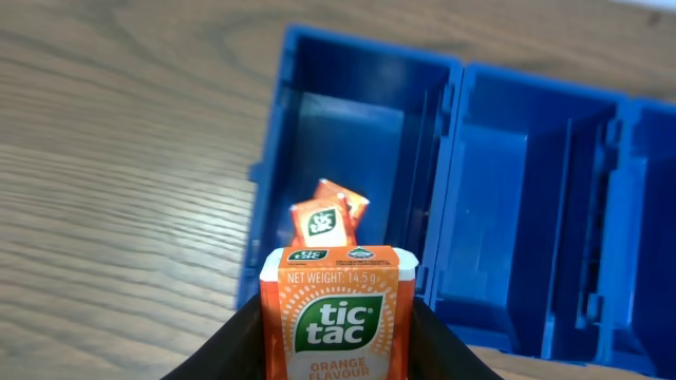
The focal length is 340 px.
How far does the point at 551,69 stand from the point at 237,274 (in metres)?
0.30

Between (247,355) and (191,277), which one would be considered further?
(191,277)

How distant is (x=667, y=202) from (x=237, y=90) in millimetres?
333

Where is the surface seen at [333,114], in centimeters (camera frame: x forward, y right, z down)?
(26.4, 0.2, -5.9)

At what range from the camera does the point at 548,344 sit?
0.712 feet

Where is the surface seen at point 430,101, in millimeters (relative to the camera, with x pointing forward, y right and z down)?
(218, 64, -57)

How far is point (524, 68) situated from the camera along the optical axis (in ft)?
0.92

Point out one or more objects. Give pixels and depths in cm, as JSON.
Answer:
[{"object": "orange plastic candy box", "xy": [340, 310], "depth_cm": 7.7}]

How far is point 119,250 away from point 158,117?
10.3 centimetres

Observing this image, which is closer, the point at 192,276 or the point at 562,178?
the point at 562,178

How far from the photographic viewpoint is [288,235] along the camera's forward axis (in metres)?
0.24

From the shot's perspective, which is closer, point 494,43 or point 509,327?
point 509,327

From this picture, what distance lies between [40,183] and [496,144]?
34.7 centimetres

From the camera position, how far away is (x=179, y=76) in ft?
0.86

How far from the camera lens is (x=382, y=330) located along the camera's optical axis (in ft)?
0.26

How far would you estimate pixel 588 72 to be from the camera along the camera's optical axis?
0.28m

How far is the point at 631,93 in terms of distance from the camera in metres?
0.29

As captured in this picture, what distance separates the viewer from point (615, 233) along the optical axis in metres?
0.19
